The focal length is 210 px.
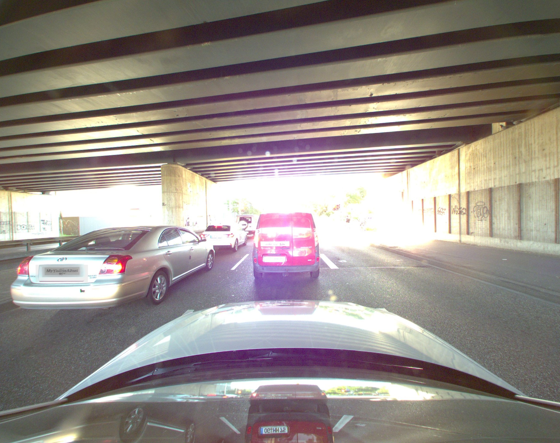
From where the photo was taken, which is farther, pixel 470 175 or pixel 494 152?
pixel 470 175

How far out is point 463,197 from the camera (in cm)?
1005

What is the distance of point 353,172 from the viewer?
18252 millimetres

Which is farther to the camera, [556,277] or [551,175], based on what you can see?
[551,175]

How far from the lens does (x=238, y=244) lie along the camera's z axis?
10.9 meters

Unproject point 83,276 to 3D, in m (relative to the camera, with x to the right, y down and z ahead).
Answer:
(-2.93, 0.81, 3.06)

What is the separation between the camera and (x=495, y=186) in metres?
8.46

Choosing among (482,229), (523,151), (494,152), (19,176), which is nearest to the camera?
(523,151)

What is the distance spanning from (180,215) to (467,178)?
1519 centimetres

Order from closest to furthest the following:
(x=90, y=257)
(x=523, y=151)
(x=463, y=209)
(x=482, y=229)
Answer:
1. (x=90, y=257)
2. (x=523, y=151)
3. (x=482, y=229)
4. (x=463, y=209)

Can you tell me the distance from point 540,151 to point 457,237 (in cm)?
466

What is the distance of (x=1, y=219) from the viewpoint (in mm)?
19072

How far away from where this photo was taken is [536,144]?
705cm

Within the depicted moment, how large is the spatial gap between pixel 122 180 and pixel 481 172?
2466cm

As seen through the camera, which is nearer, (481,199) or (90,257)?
(90,257)

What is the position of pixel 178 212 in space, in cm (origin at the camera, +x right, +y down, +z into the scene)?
(-631, -45, 1261)

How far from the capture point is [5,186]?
63.5 ft

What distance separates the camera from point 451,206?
10743 mm

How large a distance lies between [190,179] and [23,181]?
51.9 ft

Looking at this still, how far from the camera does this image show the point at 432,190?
476 inches

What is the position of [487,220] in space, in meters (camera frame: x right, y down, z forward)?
(8.60, 0.02, 8.83)

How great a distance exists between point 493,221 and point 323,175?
1197cm

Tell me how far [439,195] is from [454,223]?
1.83 metres
